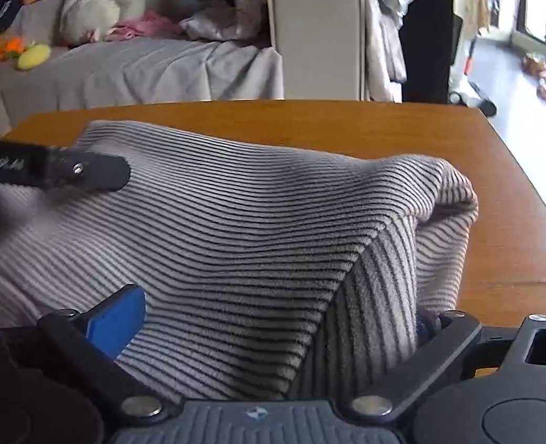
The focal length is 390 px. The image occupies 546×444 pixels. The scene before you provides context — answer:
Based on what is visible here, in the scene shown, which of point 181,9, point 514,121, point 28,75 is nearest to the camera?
point 28,75

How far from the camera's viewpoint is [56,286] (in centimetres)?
13.9

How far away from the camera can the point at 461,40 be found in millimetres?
1506

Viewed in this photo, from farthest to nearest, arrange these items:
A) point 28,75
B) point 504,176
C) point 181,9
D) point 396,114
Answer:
point 181,9
point 28,75
point 396,114
point 504,176

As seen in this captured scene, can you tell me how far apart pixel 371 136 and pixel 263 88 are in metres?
0.722

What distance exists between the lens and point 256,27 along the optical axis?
0.998 meters

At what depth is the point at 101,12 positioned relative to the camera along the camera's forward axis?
1.362m

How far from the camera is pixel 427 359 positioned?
2.86 inches

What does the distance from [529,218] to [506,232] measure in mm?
30

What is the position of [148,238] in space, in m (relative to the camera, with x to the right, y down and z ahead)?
(-0.053, 0.007, 0.161)

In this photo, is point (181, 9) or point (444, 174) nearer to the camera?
point (444, 174)

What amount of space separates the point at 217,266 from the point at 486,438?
113 millimetres

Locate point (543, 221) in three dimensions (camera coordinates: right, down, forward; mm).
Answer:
(184, 2, 220)

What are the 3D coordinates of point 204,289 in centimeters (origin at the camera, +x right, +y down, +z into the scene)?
(-2.4, 2.5, 13.8)

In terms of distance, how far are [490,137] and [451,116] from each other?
0.054 metres

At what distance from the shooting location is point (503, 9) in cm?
303.2

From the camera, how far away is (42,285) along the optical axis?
0.138 m

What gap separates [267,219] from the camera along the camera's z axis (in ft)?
0.516

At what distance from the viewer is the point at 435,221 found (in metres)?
0.152

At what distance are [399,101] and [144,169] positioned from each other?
127.4 centimetres

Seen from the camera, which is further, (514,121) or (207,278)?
(514,121)

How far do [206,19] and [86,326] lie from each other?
3.957 ft

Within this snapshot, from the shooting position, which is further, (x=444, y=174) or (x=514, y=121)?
(x=514, y=121)
